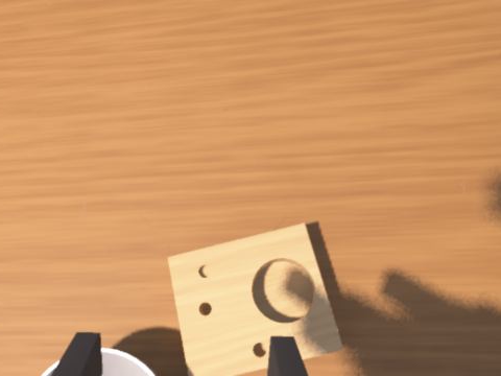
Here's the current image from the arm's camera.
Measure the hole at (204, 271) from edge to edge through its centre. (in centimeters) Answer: about 0.8cm
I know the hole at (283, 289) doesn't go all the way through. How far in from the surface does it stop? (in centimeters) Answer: about 1.5cm
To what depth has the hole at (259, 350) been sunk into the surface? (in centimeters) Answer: about 1.0cm
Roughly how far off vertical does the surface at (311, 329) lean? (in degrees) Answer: about 90°
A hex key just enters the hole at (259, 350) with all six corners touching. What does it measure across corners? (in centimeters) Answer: about 0.8cm
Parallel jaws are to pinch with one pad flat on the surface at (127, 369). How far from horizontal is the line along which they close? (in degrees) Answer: about 36°
